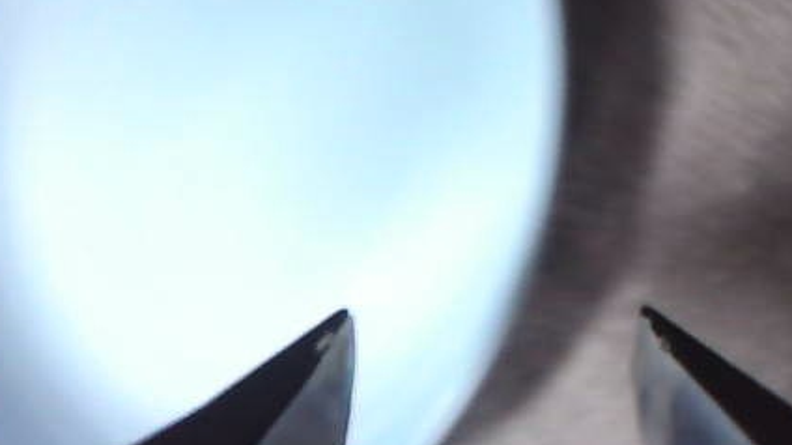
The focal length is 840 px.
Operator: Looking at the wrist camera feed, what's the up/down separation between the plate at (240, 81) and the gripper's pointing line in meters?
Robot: 0.016 up
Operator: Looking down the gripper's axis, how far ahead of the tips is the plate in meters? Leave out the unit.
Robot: 0.091
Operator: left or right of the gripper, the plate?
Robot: left
